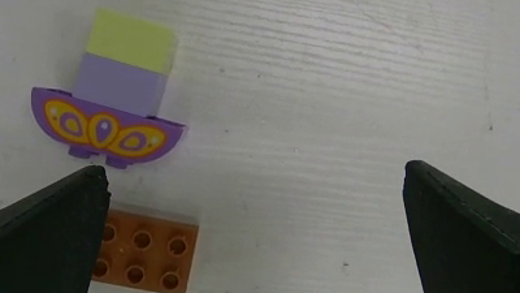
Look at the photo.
| the lime-yellow brick tip-to-tip length | 35 mm |
| the lime-yellow brick - width | 18 mm |
| d(the lime-yellow brick at (135, 42), the orange-brown lego at (147, 253)) | 94 mm |
